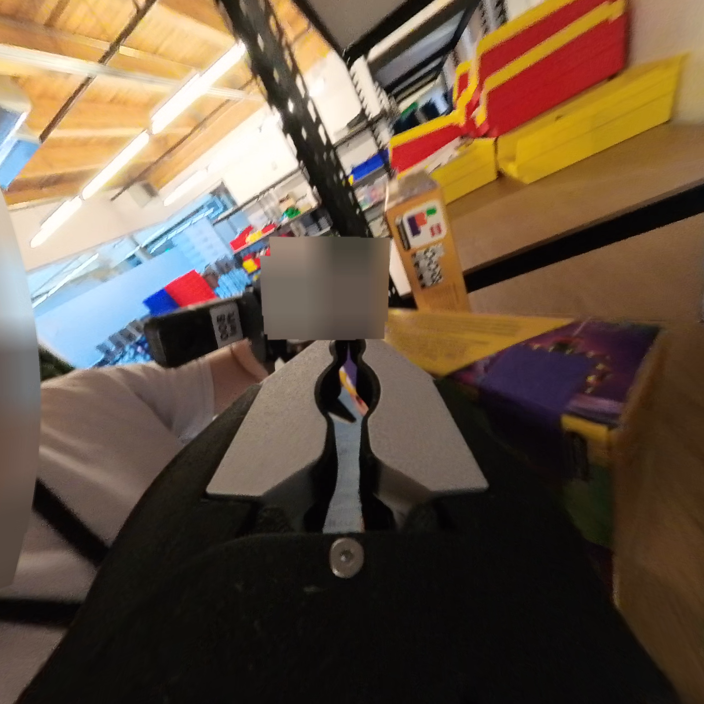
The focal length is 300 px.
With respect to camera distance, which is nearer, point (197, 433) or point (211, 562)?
point (211, 562)

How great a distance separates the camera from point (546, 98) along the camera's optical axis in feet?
2.382

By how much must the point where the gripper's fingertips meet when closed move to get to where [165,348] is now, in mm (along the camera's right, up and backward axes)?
(-147, -10, -82)

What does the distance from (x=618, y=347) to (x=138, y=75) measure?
13.387 feet

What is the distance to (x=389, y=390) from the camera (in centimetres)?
9.2

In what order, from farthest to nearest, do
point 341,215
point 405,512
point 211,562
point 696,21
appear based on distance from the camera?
point 696,21 > point 341,215 > point 405,512 > point 211,562

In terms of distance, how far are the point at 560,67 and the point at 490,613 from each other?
1060 millimetres

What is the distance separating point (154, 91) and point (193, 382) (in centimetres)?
561.1

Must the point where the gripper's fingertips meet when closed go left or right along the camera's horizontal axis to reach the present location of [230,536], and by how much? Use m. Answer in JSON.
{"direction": "left", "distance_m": 0.022}

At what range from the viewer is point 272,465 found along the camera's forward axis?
70mm

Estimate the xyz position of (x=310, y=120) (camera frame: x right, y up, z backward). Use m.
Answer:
(-0.051, 0.286, -0.365)

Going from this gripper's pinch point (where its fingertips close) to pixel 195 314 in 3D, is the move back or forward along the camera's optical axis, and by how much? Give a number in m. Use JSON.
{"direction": "forward", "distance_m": 0.100}

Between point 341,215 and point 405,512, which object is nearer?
point 405,512

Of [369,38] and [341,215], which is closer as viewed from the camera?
[341,215]

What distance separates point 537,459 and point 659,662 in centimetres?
14.1

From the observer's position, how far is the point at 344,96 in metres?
4.713

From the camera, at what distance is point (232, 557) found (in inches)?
1.98

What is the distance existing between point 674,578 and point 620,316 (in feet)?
0.748

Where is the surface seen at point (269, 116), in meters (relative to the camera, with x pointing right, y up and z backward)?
(-1.358, 3.893, -4.873)

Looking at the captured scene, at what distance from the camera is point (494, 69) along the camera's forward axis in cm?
71.1

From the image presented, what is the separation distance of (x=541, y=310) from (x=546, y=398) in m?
0.319

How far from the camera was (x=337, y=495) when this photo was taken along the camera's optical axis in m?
0.347

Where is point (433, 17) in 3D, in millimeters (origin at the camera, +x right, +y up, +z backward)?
(401, 1640, -1447)

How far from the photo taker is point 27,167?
3759mm

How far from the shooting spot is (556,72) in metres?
0.694

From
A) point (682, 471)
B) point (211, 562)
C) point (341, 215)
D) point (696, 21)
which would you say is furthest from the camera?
point (696, 21)

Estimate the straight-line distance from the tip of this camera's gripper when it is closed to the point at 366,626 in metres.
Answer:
0.122
